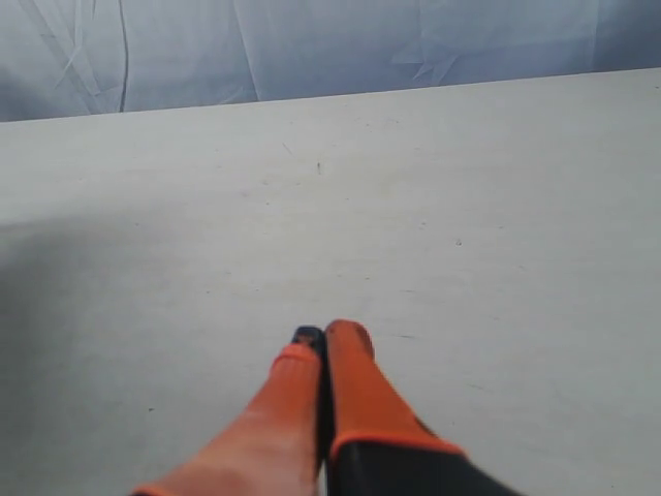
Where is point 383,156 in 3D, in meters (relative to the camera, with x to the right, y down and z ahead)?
(0.058, -0.073, 0.538)

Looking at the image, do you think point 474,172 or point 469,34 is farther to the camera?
point 469,34

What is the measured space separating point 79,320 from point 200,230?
0.411 ft

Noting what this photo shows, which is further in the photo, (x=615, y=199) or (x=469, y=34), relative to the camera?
(x=469, y=34)

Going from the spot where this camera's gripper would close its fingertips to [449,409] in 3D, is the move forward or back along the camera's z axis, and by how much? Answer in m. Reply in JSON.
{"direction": "forward", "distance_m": 0.178}

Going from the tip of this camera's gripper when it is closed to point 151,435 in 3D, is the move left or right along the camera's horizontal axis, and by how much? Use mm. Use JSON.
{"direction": "left", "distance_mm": 106}

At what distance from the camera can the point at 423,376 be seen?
0.317 meters

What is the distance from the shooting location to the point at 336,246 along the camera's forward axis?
0.427 m

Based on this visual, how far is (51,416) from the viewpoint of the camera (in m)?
0.329

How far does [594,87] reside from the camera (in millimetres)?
604

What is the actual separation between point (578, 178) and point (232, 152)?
36.0 cm

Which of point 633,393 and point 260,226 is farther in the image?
point 260,226

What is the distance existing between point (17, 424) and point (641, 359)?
0.390m

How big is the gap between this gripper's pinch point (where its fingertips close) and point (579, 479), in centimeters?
21.1

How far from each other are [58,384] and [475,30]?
62.6 cm

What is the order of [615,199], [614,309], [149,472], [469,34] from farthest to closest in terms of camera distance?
[469,34] → [615,199] → [614,309] → [149,472]

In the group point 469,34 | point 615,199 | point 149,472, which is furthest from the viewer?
point 469,34

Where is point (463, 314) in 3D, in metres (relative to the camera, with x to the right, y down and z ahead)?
(0.093, 0.061, 0.353)

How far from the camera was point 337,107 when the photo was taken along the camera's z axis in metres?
0.649

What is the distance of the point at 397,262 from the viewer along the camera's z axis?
0.403m

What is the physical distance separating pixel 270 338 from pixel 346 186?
19.4cm

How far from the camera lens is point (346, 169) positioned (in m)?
0.524

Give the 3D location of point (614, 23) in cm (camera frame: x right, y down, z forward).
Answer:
(36.5, -26.0, 65.8)

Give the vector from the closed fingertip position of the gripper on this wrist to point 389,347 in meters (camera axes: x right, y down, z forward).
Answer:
(0.041, 0.049, 0.218)

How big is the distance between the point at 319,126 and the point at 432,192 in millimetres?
196

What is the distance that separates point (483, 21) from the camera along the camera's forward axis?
2.214 feet

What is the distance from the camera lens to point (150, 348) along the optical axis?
0.363 m
